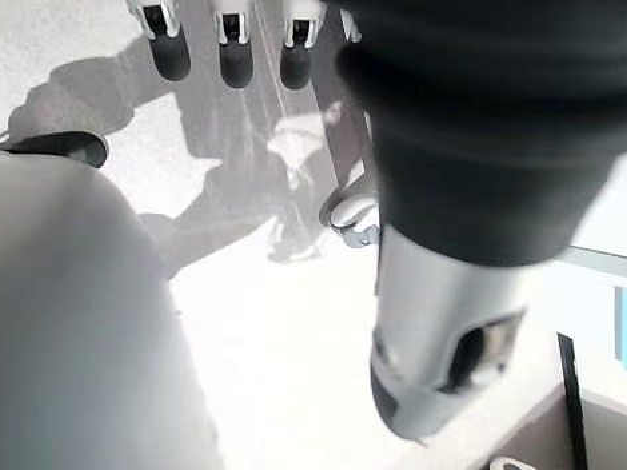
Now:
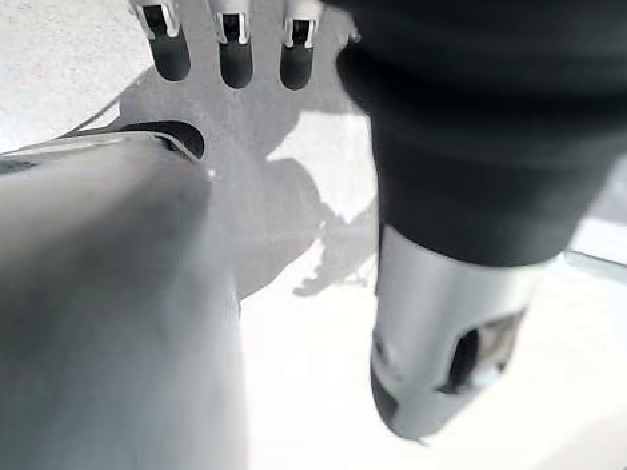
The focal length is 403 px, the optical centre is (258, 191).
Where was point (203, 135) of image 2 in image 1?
[108, 142]
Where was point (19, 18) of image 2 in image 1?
out of view
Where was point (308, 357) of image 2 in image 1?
[231, 339]
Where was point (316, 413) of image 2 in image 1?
[244, 389]
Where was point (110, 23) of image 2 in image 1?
[1, 43]
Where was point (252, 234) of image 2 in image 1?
[166, 231]
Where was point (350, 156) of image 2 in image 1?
[252, 152]
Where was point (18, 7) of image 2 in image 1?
out of view
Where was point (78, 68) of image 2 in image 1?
out of view
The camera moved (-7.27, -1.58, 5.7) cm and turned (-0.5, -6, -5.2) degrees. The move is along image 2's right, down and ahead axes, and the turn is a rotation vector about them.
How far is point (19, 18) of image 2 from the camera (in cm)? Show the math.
Match in image 1: out of view, so can't triangulate
Depth by eye ≈ 45.7 cm
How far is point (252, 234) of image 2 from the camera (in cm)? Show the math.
Match in image 1: (166, 231)
Lens distortion: small
Without the rotation = (166, 231) rotated by (0.5, 6, 5.2) degrees = (207, 220)
Parallax in x = 207 − 252 = -45 px
Pixels from centre = 207 − 258 = -51 px
Depth = (focal length × move right − pixels from centre × move ahead) / parallax = (403 × (-7.27) − (-51) × 5.7) / (-45) = (-2929.81 − (-290.7)) / (-45) = -2639.11 / (-45) = 58.6 cm
